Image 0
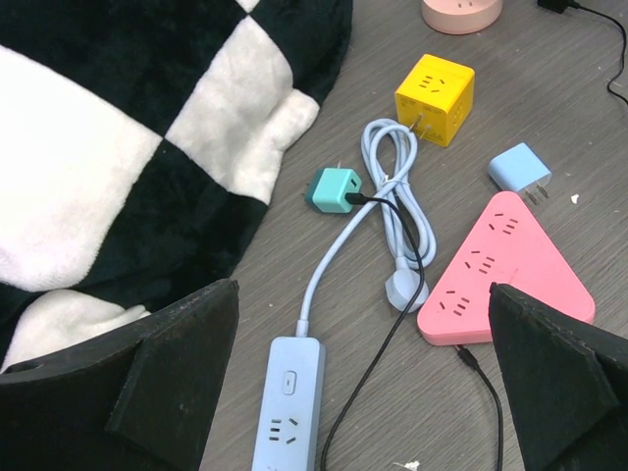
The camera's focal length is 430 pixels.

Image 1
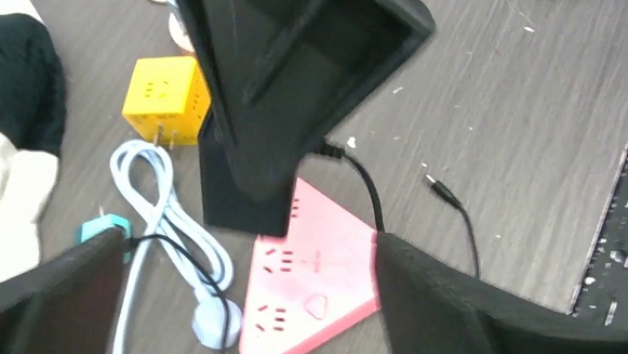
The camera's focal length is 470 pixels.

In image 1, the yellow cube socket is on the left.
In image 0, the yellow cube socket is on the right.
